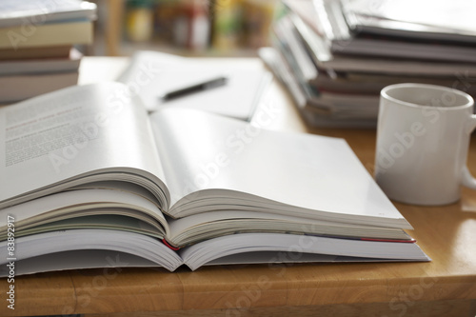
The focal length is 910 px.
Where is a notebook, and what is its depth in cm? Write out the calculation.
Location: (194, 72)
Edges: (120, 76), (265, 89)
Apparent size = sqrt((265 - 120)^2 + (89 - 76)^2) = 146 px
True size ≈ 21.1 cm
Depth = focal length * true size / apparent size = 910 * 21.1 / 146 = 131.5 cm
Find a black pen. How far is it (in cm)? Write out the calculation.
Location: (195, 89)
Edges: (160, 97), (227, 79)
Apparent size = sqrt((227 - 160)^2 + (97 - 79)^2) = 69 px
True size ≈ 9.9 cm
Depth = focal length * true size / apparent size = 910 * 9.9 / 69 = 130.6 cm
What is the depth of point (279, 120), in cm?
126.5
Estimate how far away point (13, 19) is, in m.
1.20
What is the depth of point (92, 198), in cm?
88.3
